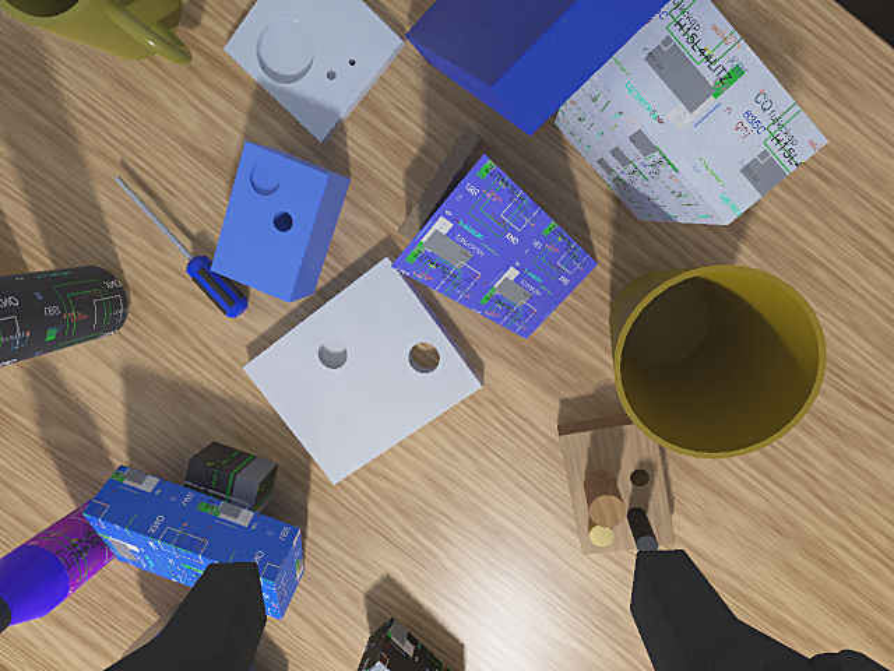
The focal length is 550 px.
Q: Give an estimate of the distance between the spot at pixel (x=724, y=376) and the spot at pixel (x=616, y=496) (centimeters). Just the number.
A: 9.5
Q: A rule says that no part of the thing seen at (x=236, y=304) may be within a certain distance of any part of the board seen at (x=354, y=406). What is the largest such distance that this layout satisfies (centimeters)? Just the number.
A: 3.0
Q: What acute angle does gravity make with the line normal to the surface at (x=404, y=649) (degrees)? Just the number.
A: 90
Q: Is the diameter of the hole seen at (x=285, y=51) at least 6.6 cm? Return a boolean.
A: false
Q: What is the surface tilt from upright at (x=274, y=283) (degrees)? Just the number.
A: 90
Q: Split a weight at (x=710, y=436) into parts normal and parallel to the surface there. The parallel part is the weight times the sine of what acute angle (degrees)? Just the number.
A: 83
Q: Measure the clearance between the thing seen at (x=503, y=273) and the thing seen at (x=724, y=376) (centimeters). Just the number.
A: 2.2
